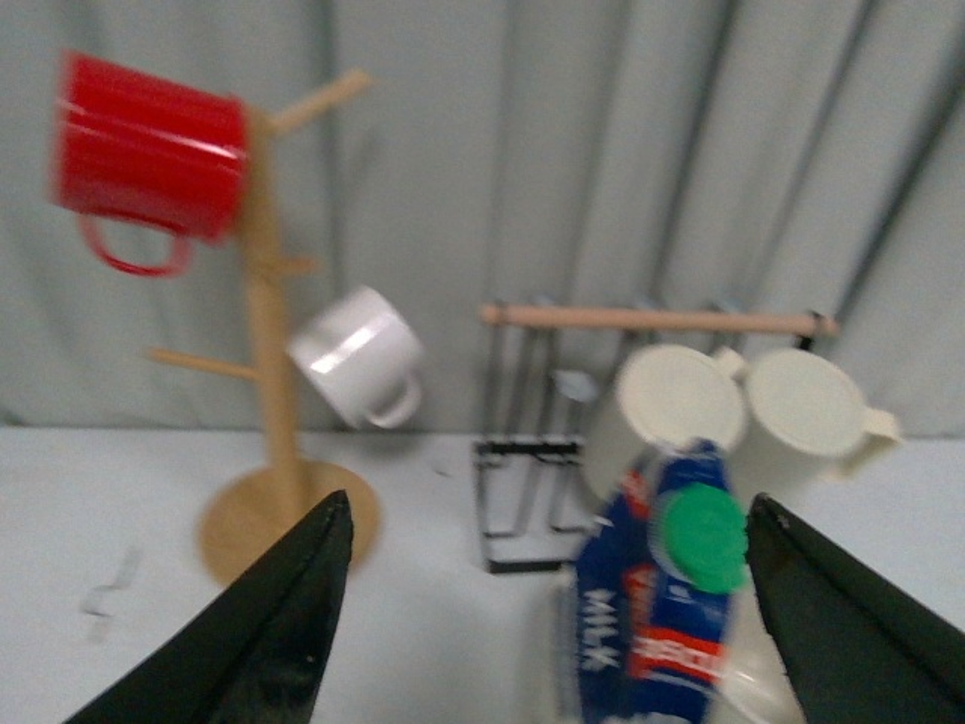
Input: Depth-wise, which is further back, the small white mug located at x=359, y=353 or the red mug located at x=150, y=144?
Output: the small white mug
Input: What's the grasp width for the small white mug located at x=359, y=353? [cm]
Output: ~6.9 cm
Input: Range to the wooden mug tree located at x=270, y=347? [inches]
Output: ~13.5 in
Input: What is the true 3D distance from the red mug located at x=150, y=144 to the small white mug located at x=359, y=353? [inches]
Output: ~6.2 in
